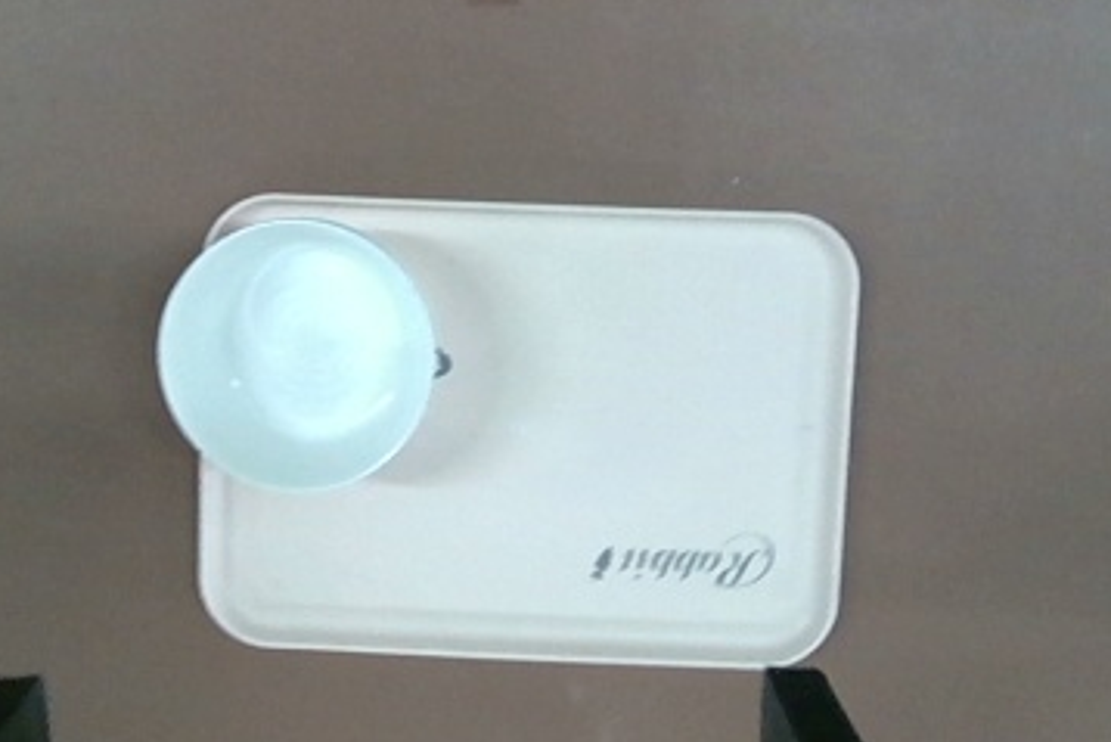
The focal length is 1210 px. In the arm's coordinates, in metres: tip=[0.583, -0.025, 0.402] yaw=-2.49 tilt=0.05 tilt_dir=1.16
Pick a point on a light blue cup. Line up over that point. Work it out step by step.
Light blue cup: at (296, 352)
Spot straight below the gripper: (501, 277)
Offset right in the picture ≈ -0.094 m
Offset up in the picture ≈ -0.031 m
Picture right, in the arm's axes = (cos(yaw), sin(yaw)) = (cos(-2.49), sin(-2.49)) = (-0.795, -0.606)
Picture up, in the arm's axes = (-sin(yaw), cos(yaw)) = (0.606, -0.795)
Move = offset right * picture right + offset up * picture up = -0.094 * (-0.795, -0.606) + (-0.031) * (0.606, -0.795) = (0.056, 0.082) m
Target = tip + move = (0.583, -0.025) + (0.056, 0.082) = (0.639, 0.057) m
Length of the move = sqrt(0.056^2 + 0.082^2) = 0.099 m
Lined up before the move (within 0.02 m)? 0.099 >= 0.02, so no
